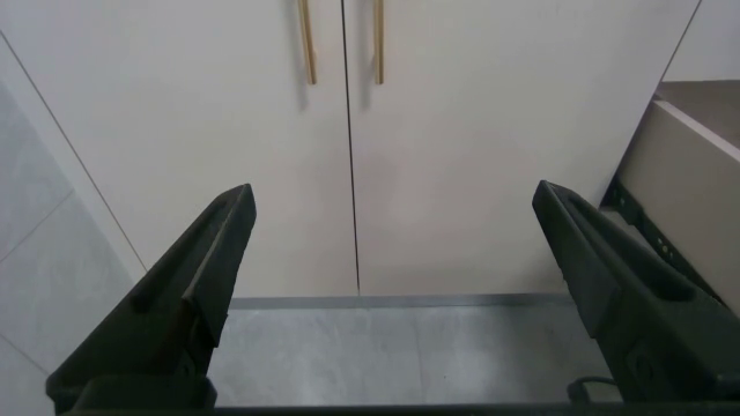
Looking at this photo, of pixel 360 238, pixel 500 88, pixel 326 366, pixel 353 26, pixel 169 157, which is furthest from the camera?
pixel 326 366

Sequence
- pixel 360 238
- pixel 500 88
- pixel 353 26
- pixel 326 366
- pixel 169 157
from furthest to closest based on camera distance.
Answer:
pixel 326 366, pixel 360 238, pixel 169 157, pixel 500 88, pixel 353 26

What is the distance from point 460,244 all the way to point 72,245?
629mm

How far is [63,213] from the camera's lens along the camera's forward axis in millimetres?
558

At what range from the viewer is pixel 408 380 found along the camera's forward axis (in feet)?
2.431

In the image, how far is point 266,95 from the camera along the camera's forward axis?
48.4cm

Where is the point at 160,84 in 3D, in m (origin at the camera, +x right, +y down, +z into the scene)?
(-0.262, -0.162, 0.471)

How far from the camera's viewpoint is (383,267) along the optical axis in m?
0.711

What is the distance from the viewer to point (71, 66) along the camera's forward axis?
1.491ft

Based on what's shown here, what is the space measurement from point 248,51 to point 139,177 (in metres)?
0.270

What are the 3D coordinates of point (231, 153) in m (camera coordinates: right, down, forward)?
(-0.196, -0.086, 0.539)

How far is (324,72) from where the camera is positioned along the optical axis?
46.5 centimetres

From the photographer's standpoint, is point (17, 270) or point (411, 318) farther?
point (411, 318)

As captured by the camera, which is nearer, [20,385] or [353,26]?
[353,26]

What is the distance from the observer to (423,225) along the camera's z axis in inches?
25.25

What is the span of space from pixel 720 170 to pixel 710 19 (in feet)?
0.589

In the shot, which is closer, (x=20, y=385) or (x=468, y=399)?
(x=20, y=385)

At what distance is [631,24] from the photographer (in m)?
0.435

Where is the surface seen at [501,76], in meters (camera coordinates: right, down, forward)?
(0.168, -0.172, 0.473)

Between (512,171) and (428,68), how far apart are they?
0.697ft

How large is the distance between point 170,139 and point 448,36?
15.46 inches

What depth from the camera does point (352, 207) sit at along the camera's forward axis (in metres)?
0.612

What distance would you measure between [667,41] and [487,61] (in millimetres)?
217
